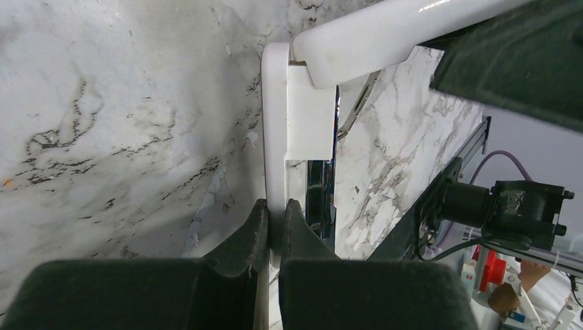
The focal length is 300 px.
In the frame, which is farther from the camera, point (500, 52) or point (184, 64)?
point (184, 64)

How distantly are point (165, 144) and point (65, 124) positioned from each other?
0.110 feet

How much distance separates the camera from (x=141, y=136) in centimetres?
11.2

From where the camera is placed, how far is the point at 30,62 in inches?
3.33

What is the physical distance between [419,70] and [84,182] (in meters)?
0.310

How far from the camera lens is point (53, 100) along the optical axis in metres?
0.090

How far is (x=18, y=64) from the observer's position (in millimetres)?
83

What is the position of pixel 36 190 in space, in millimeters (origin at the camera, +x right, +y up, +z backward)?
(-80, -7, -92)

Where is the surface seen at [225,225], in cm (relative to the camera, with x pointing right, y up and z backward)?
(-3.5, -2.9, -15.3)

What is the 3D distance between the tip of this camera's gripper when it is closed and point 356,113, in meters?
0.116

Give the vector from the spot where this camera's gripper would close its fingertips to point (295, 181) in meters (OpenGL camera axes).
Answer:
(0.008, 0.011, -0.044)

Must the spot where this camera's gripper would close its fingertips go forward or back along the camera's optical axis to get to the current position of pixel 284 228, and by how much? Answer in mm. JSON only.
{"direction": "back", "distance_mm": 46}

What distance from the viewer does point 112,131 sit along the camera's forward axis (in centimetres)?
10.4

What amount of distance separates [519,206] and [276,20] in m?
0.398

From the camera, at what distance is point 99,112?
10.0 centimetres

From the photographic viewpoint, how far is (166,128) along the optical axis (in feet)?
0.390

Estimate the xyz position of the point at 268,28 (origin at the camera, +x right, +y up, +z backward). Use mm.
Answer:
(-13, 70, -147)

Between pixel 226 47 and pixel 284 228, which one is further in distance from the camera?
pixel 226 47

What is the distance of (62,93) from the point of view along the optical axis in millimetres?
92

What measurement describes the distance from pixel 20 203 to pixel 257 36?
0.113 metres

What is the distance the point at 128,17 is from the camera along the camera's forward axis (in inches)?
3.96

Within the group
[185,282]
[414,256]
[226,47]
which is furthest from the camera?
[414,256]

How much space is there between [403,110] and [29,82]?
0.285 meters

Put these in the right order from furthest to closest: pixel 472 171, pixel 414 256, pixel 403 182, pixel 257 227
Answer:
pixel 472 171
pixel 414 256
pixel 403 182
pixel 257 227

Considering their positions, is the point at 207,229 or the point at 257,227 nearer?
the point at 257,227

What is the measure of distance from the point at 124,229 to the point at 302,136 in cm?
7.8

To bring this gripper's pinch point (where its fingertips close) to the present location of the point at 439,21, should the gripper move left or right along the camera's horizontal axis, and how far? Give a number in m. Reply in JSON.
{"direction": "right", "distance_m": 0.054}
